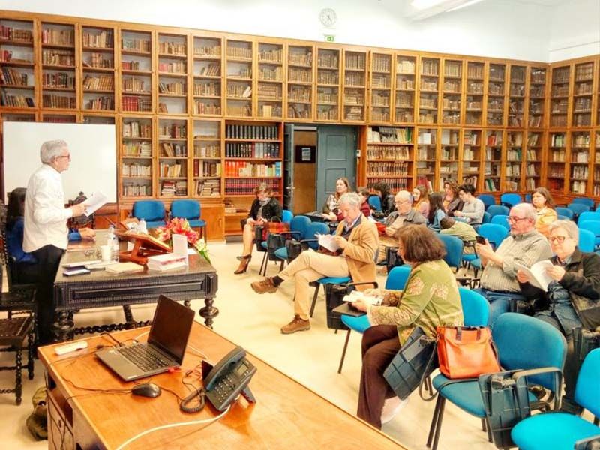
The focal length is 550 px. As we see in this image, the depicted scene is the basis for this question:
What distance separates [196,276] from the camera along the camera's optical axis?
3.91 meters

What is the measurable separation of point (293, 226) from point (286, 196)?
11.7ft

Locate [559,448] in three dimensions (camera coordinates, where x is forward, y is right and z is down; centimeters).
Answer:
(242, 114, 98)

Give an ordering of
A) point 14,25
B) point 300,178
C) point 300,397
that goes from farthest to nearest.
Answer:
point 300,178, point 14,25, point 300,397

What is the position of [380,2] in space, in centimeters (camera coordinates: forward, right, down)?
(1129, 164, -453)

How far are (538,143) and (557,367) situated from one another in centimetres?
1135

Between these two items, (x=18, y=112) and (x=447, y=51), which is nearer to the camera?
(x=18, y=112)

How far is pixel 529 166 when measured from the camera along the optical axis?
1300 centimetres

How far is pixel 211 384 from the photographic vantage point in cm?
213

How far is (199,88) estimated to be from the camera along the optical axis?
10.1 m

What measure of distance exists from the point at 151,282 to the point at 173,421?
188 centimetres

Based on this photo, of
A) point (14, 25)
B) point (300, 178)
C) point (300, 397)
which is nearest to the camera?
point (300, 397)

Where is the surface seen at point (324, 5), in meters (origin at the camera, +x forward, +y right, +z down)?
(10.84, 0.48, -4.29)

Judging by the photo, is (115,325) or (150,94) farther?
(150,94)

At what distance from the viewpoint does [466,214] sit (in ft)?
29.2

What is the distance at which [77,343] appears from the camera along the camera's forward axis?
273 centimetres

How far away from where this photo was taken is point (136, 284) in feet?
12.2

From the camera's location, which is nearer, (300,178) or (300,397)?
(300,397)

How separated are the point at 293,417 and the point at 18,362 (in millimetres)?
2712

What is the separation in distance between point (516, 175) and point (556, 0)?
3971 millimetres

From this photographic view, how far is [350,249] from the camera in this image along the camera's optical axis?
5.14 meters

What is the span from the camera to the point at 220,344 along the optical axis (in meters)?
2.73

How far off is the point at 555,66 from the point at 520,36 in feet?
3.44
